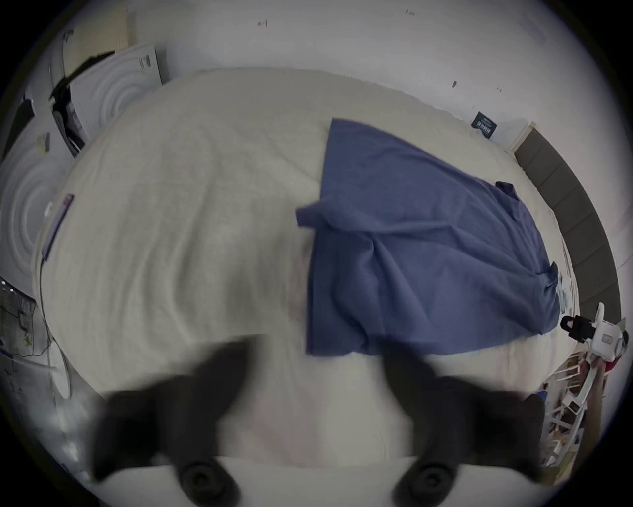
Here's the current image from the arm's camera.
Q1. Pixel [385, 258] — depth? Answer in metres. Format: JSON
A1. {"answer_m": 0.170}

Q2. Pixel [371, 96] — depth? Answer in metres. Format: JSON
A2. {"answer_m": 0.351}

Q3. Pixel [454, 336] — depth? Answer in metres. Format: JSON
A3. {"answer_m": 0.157}

Q4. Pixel [210, 180] — depth? Answer in metres. Format: JSON
A4. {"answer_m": 0.183}

